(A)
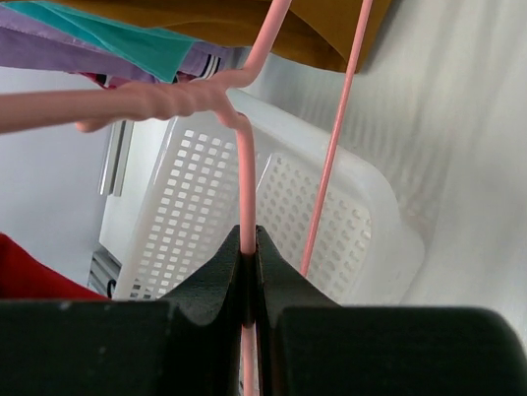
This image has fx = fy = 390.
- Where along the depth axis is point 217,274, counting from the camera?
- 96 mm
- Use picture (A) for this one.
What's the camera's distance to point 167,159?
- 367 mm
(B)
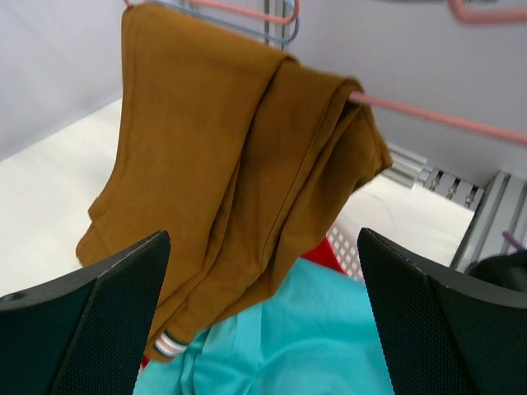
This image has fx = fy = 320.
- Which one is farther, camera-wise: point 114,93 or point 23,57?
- point 114,93
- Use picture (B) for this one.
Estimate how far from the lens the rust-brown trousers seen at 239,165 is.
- 230 mm
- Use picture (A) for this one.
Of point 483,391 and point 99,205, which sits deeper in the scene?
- point 99,205
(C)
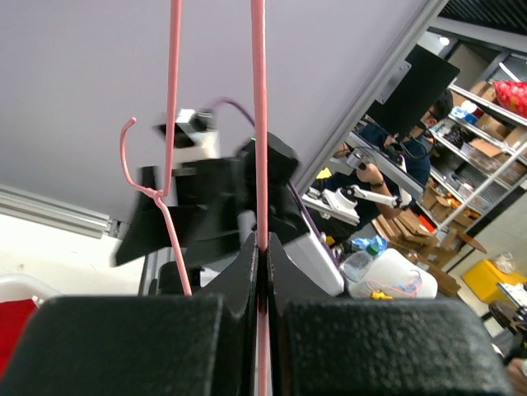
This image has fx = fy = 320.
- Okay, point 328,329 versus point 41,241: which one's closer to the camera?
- point 328,329
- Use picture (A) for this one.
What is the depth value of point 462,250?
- 244 mm
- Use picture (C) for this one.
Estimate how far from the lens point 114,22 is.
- 561 mm
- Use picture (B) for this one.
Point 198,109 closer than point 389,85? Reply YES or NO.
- YES
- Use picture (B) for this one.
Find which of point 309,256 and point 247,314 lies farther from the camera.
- point 309,256
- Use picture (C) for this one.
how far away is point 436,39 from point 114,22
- 5478 mm
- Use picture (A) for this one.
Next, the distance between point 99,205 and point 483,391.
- 911 mm
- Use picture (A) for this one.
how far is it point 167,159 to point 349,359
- 353 mm
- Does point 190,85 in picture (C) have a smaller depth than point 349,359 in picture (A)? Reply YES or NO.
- NO
